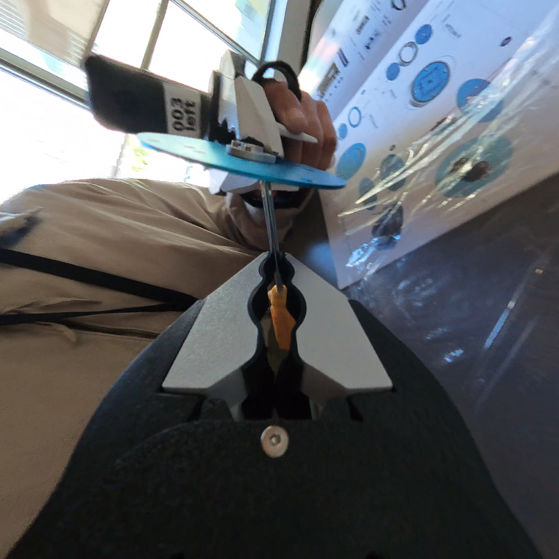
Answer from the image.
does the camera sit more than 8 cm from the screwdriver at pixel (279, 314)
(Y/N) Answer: Y.
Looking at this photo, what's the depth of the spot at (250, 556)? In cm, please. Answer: About 3.6 cm.
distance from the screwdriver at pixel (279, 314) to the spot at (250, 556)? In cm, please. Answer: About 10.8 cm.
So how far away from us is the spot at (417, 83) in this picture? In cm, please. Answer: About 19.9 cm.
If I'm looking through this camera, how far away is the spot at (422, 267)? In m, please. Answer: About 0.162 m.
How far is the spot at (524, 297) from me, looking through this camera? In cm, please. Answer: About 11.7 cm.
